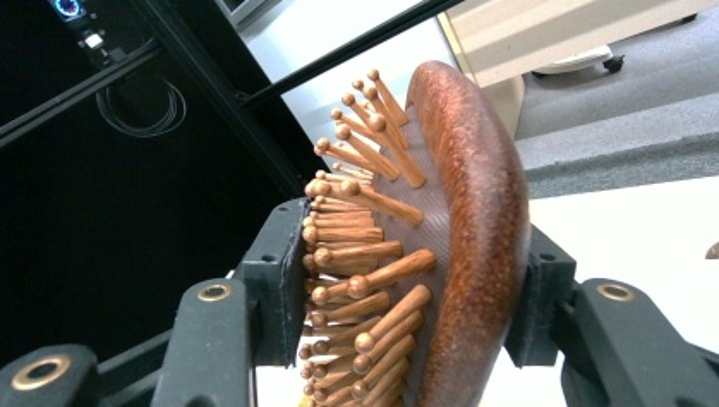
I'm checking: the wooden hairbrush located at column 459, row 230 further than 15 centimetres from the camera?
No.

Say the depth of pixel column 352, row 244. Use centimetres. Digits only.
10.4

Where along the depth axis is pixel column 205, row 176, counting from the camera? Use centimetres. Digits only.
140.3

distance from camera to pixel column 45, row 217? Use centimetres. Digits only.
104.6

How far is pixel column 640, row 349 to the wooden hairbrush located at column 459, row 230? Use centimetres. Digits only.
3.6

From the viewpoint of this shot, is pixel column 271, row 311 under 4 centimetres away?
No.

